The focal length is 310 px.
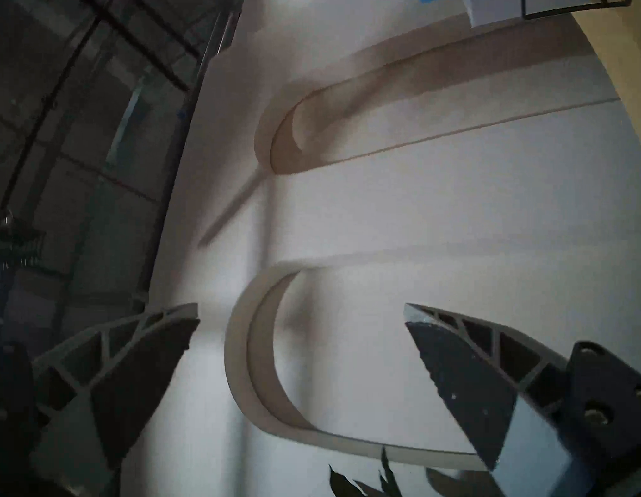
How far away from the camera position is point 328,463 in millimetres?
1158

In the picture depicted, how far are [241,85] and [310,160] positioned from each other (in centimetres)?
97.3

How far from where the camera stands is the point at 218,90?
242.5 cm

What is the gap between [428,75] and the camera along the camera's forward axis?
168.2 cm

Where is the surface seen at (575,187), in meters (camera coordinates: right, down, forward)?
(0.937, -0.211, 1.019)

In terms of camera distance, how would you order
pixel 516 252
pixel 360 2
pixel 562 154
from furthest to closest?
1. pixel 360 2
2. pixel 516 252
3. pixel 562 154

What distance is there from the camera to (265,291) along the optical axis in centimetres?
174.2

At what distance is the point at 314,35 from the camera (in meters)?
2.014

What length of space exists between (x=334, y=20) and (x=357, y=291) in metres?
1.877

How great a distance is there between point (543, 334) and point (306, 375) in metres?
1.049

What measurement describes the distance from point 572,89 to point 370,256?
1278mm

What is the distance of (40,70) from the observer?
1569mm

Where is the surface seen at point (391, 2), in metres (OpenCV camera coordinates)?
(0.474, -1.571, 1.737)

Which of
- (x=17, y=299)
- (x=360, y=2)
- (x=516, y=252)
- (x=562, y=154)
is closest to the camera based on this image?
(x=562, y=154)

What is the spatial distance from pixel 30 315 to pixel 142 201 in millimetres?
1119

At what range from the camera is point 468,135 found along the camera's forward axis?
127.3 centimetres

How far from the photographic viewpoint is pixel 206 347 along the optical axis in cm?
163.5

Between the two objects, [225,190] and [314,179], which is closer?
[314,179]

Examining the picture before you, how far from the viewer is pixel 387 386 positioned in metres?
1.337

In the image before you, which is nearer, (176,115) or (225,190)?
(225,190)

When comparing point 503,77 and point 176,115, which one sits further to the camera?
point 176,115

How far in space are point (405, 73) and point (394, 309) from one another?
1399 mm

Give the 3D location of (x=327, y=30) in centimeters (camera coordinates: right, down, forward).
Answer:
(5.9, -152.9, 196.5)
